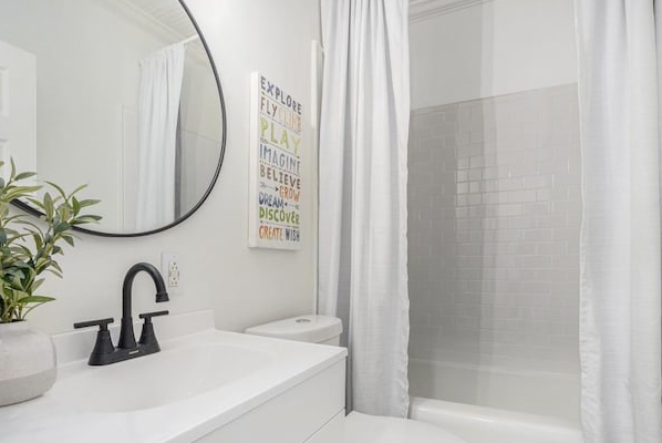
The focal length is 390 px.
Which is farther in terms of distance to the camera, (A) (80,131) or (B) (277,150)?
(B) (277,150)

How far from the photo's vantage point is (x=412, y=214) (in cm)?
262

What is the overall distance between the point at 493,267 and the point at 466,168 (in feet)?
2.08

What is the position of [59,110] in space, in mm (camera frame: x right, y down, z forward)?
(-591, -242, 868)

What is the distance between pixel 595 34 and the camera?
4.72 feet

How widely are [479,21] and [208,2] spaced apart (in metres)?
1.79

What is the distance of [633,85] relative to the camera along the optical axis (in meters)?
1.33

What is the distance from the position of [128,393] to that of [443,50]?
98.4 inches

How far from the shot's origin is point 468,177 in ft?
8.09

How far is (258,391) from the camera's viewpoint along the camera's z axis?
69 centimetres

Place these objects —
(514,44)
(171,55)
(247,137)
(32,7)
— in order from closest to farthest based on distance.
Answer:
(32,7) < (171,55) < (247,137) < (514,44)

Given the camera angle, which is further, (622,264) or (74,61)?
(622,264)

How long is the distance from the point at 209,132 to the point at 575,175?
1.99 m

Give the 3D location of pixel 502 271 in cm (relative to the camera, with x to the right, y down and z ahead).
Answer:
(103, 30, 234)

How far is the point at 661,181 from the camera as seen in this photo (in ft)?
4.30

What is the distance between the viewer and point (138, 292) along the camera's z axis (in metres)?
1.03

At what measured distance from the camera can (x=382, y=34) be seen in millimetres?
1771

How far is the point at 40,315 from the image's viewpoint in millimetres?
819

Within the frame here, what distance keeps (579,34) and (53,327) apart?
1878 mm

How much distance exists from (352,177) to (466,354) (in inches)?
54.3

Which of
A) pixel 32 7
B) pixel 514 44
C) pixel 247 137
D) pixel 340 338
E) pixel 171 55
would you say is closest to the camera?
pixel 32 7

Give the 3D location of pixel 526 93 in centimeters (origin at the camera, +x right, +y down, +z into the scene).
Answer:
(115, -75, 230)

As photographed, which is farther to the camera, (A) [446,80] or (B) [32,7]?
(A) [446,80]
